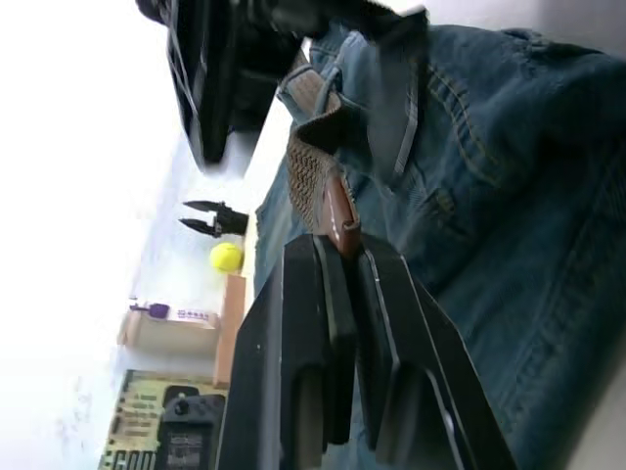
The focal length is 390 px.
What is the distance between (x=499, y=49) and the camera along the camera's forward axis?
0.150 m

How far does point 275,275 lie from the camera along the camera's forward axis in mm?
71

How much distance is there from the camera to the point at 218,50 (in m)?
0.129

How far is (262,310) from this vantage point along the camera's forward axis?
6.7 cm

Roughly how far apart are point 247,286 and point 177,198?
34.4 cm

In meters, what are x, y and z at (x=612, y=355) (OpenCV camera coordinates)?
(0.087, 0.035, 0.110)

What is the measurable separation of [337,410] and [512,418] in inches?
3.80

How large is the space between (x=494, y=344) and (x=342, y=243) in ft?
0.325

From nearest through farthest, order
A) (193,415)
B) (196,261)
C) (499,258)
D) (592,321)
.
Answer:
(592,321), (499,258), (193,415), (196,261)

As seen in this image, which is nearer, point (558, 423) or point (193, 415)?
point (558, 423)

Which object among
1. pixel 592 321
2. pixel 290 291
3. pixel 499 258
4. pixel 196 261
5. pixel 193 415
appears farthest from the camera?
pixel 196 261

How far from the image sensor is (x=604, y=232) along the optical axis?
11.6cm

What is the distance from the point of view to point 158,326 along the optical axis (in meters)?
0.621

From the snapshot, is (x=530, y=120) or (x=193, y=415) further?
(x=193, y=415)

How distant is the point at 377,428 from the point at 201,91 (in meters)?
0.117

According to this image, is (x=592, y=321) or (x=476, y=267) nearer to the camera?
(x=592, y=321)

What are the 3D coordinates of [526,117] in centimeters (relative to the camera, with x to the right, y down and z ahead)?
(7.2, -3.9, 12.8)

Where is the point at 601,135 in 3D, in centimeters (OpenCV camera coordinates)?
(9.0, -3.1, 11.7)

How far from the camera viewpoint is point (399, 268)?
0.072 m

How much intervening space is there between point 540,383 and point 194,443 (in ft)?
1.746

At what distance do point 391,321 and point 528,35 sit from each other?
14.2cm

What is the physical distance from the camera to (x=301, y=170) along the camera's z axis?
144 mm

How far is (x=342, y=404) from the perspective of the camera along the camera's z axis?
0.065 metres
